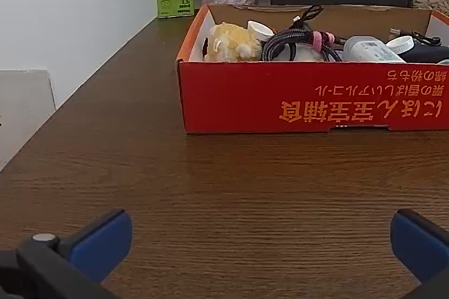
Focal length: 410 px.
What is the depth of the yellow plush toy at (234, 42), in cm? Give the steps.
True span ≈ 5.2 cm
Opposite edges: (208, 42), (259, 42)
Span in the image = 259 - 208 = 51 px
Distance from the camera = focal length × true span / span in the image = 410 × 5.2 / 51 = 41.8 cm
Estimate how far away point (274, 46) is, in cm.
41.3
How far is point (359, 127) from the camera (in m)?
0.386
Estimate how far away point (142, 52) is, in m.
0.590
